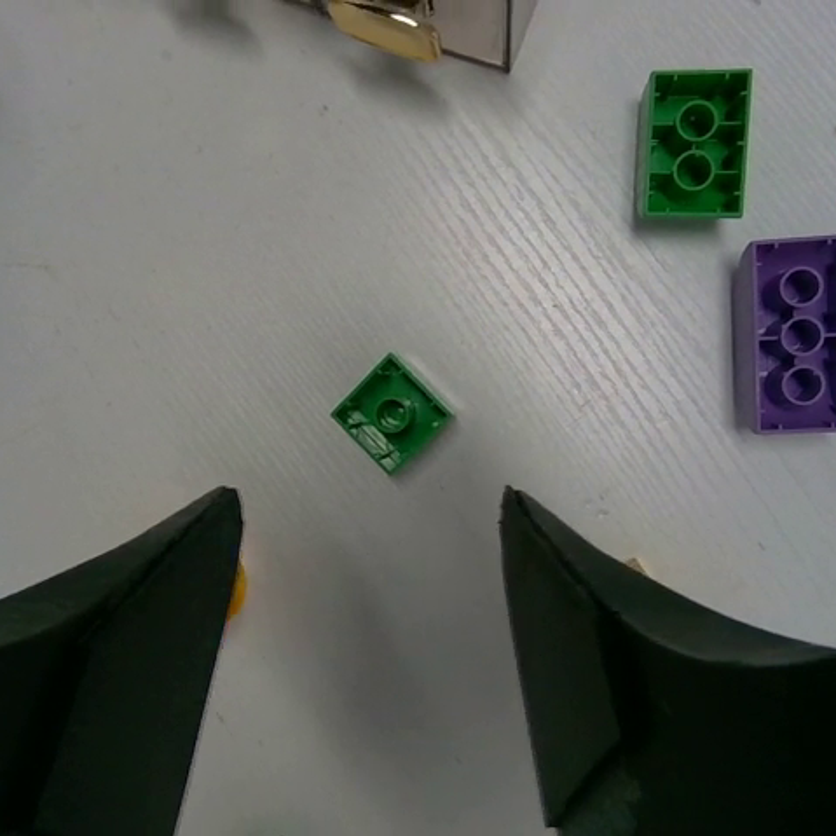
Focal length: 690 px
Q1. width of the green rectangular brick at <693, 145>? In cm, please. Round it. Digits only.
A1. 4

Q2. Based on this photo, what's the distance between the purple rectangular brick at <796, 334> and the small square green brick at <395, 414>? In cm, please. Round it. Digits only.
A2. 14

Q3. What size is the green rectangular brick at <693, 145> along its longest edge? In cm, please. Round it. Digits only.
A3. 5

